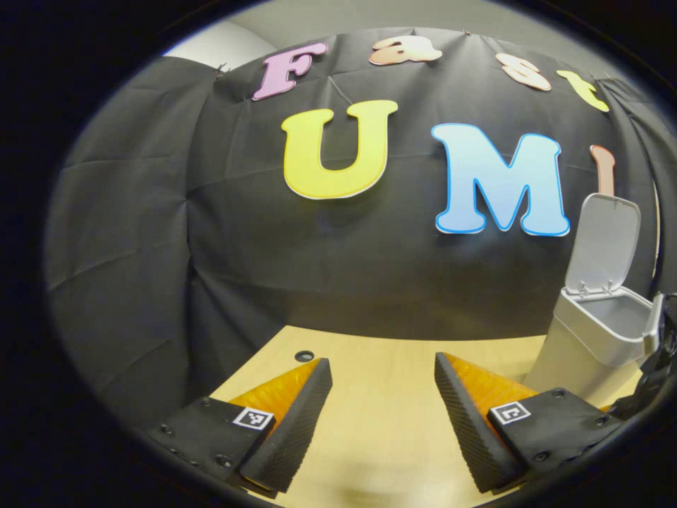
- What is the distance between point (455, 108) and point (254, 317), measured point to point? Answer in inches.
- 39.0 in
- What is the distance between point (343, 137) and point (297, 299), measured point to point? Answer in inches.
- 21.5 in
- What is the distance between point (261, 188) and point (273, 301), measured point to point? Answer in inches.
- 16.0 in
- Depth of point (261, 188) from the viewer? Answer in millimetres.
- 639 mm
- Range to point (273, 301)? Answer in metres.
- 0.712 m
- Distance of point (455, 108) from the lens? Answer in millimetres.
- 433 mm
